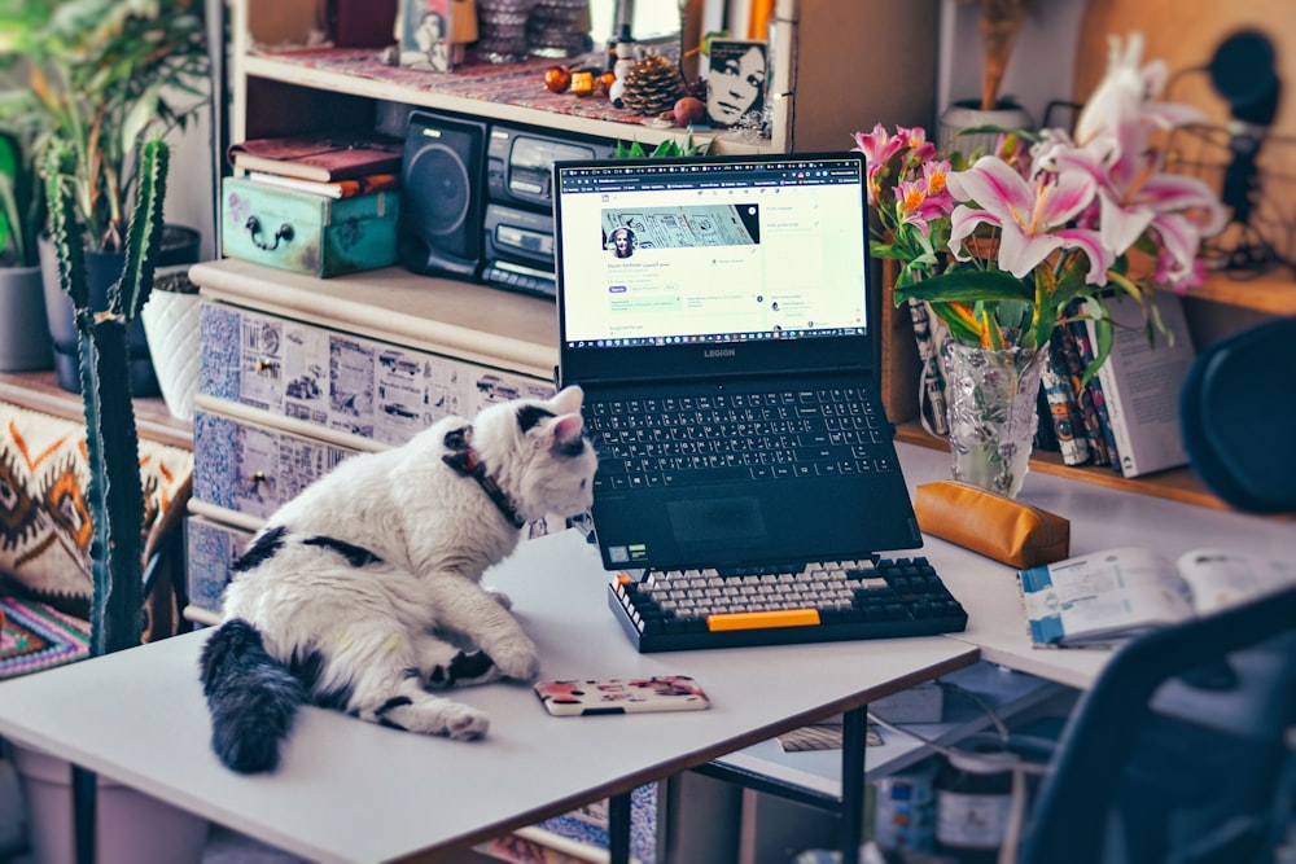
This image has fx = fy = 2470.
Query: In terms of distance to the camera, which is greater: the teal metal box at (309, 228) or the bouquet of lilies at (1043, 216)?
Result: The teal metal box.
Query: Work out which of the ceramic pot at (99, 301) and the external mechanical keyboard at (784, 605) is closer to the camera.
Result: The external mechanical keyboard.
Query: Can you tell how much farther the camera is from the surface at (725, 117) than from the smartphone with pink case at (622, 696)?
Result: About 0.79 meters.
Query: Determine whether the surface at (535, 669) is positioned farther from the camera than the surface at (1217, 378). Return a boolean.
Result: True
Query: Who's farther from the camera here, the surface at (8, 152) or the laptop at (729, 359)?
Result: The surface at (8, 152).
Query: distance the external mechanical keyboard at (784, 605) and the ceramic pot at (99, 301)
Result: About 1.73 meters.
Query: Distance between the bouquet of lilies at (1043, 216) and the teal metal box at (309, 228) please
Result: About 1.23 meters.
